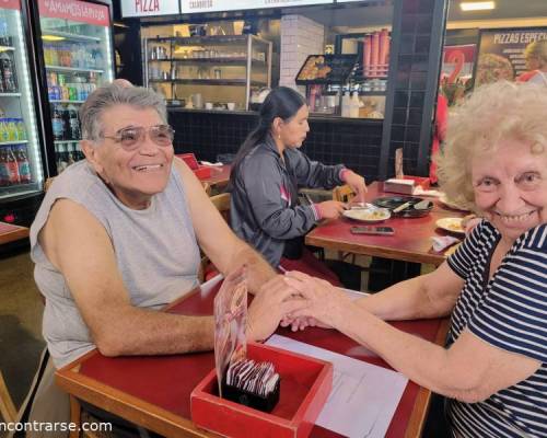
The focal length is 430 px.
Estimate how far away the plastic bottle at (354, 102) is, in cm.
498.8
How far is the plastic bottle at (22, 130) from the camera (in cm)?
438.3
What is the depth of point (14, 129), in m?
4.281
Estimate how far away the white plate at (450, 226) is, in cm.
218.6
